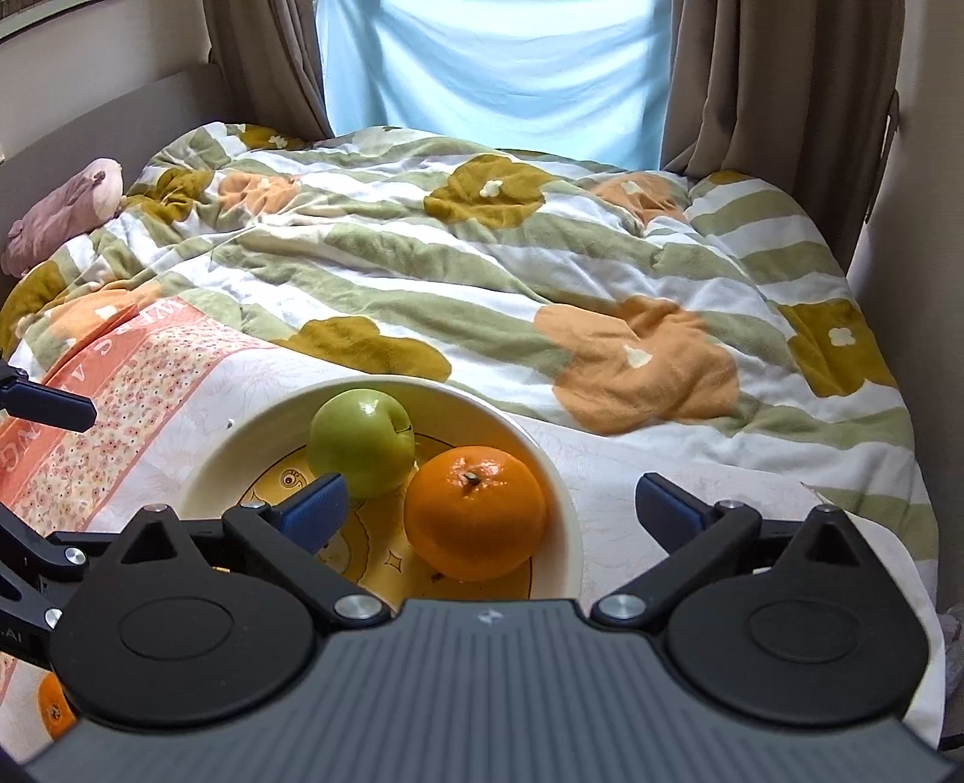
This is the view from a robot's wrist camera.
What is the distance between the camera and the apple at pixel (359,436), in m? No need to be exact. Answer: Somewhere near 0.20 m.
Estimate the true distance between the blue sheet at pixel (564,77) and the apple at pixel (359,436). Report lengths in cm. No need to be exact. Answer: Approximately 133 cm.
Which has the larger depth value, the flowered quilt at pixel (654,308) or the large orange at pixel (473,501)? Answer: That's the flowered quilt.
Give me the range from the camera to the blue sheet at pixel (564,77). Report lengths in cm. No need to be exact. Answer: It's roughly 113 cm from the lens.
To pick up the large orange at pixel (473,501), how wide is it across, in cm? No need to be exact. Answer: It's about 6 cm across.
